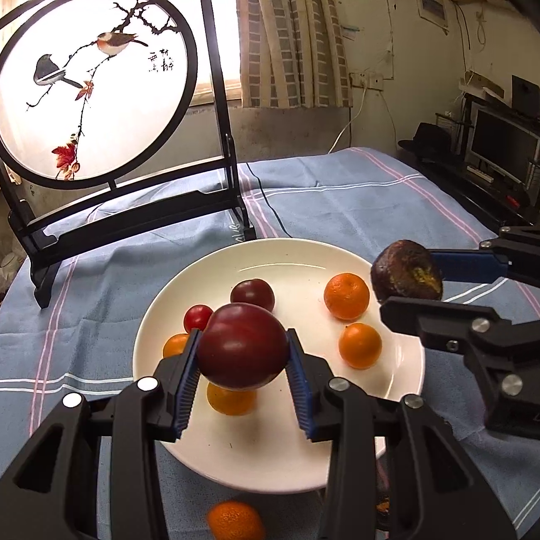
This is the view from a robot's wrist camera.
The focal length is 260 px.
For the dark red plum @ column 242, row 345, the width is 0.04 metres.
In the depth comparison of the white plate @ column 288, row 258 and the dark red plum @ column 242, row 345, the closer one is the dark red plum.
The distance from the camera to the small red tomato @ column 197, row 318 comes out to 0.23 metres.
